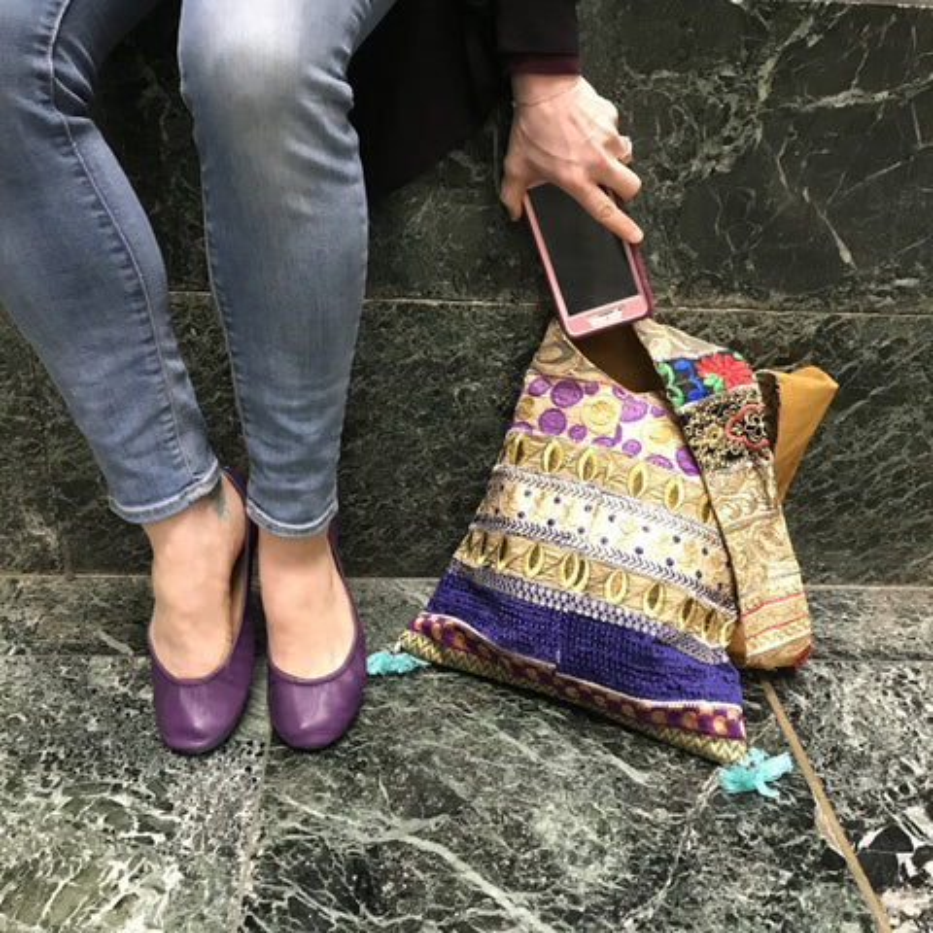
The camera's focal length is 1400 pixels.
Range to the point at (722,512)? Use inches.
About 44.3 inches
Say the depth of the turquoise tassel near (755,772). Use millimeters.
About 1086 millimeters
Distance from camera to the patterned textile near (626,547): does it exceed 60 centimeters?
Yes
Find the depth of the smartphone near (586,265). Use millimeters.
About 1147 millimeters
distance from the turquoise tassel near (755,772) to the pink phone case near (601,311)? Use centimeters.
About 38.6 centimeters
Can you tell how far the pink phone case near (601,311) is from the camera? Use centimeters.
About 114.6 centimeters
